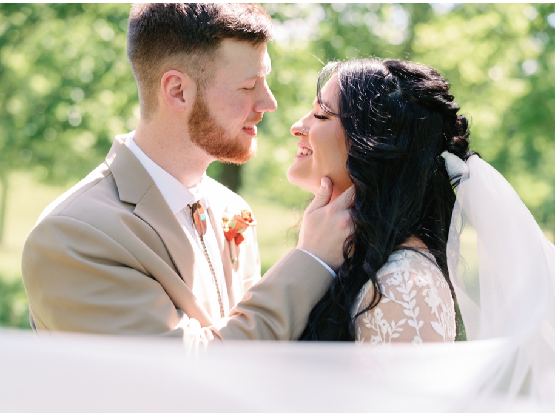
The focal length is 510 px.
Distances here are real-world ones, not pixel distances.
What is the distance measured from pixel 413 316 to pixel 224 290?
118 cm

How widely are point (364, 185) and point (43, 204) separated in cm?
1351

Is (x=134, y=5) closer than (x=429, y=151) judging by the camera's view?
No

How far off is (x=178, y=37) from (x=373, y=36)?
21.1 ft

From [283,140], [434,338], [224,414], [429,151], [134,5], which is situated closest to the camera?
[224,414]

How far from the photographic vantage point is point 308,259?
2.48 metres

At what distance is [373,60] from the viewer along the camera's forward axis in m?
2.84

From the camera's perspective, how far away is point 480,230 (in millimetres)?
2454

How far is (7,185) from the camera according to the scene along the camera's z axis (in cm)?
1316

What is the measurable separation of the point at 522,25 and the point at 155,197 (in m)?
7.09

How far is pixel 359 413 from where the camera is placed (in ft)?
5.37

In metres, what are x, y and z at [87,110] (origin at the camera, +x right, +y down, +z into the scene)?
(-2.77, -1.42, 7.48)

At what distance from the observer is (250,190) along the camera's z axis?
59.8 feet

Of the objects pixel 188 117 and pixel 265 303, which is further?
pixel 188 117

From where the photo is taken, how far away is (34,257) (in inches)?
91.9

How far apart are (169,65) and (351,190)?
1330 millimetres

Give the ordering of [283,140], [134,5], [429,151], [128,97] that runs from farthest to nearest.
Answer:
[283,140] → [128,97] → [134,5] → [429,151]

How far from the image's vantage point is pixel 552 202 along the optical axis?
19475 millimetres

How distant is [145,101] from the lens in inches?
123

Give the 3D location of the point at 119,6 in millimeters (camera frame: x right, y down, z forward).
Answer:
(-2253, -2870, 7323)

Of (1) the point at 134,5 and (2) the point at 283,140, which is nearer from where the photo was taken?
(1) the point at 134,5

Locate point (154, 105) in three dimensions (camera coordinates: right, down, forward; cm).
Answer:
(-73, -61, 307)

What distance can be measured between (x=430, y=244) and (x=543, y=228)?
642 inches
